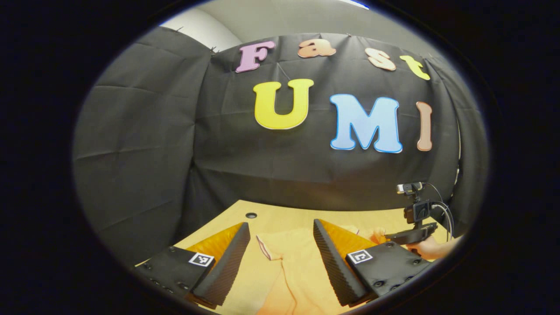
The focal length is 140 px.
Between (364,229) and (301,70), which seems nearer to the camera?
(364,229)

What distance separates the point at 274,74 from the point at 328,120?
0.495 meters

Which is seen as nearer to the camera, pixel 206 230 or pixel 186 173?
pixel 206 230

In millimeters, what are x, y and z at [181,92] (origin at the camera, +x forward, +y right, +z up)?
(771, -784, 621)

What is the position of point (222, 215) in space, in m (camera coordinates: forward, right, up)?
(0.651, -0.307, -0.325)

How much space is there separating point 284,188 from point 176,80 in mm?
1236

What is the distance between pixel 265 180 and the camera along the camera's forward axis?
2.626ft

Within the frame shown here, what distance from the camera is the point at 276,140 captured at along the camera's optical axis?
2.504ft

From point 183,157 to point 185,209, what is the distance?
46.4 centimetres

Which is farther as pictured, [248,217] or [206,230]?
[248,217]

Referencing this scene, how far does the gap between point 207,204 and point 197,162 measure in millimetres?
379

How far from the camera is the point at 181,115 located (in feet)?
2.691

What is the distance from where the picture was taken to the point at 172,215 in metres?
0.715

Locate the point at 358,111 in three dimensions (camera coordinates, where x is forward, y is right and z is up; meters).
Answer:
(0.624, 0.422, 0.303)

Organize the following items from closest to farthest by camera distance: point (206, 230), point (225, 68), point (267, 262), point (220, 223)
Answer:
point (267, 262), point (206, 230), point (220, 223), point (225, 68)

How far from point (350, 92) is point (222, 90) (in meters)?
0.858

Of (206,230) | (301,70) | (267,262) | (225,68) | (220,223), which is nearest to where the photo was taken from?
(267,262)

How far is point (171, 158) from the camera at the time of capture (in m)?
0.764

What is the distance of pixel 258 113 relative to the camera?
0.781 metres

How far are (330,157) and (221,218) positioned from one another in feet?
2.195

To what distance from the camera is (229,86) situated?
831 mm

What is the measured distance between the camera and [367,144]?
63.1cm

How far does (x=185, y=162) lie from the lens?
89.0 centimetres
